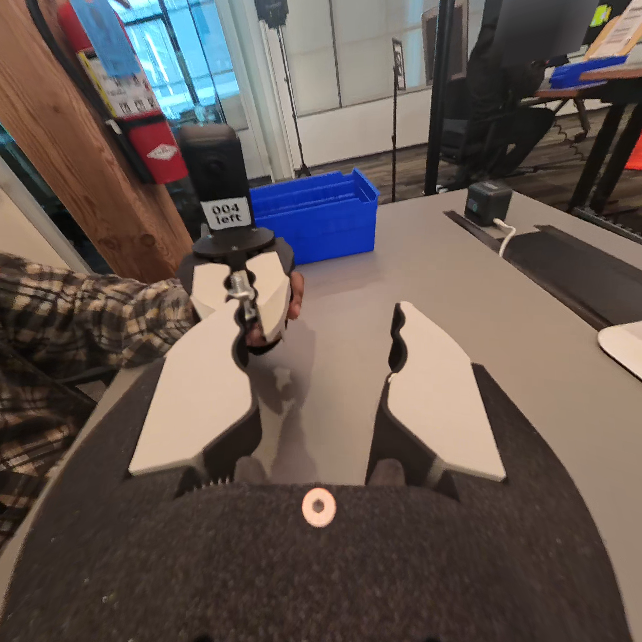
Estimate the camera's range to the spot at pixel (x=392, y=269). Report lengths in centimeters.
about 45.1 cm
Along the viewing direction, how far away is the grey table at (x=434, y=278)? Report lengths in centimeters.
about 41.1 cm
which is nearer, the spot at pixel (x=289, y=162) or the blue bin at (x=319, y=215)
the blue bin at (x=319, y=215)
